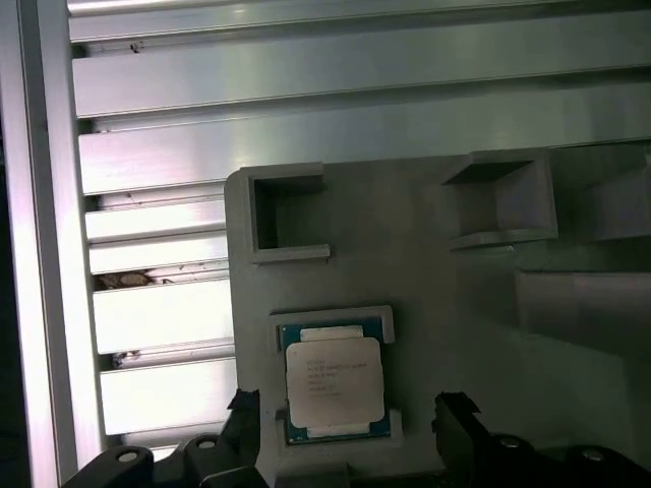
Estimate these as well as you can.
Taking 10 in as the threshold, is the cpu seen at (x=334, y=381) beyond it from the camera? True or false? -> false
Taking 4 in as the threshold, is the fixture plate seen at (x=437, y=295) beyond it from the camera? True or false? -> true
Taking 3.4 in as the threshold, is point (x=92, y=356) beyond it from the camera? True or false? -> true
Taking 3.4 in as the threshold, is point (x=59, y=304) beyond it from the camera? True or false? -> true
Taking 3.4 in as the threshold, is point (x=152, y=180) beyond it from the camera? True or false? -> true
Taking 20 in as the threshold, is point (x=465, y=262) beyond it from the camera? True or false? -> false
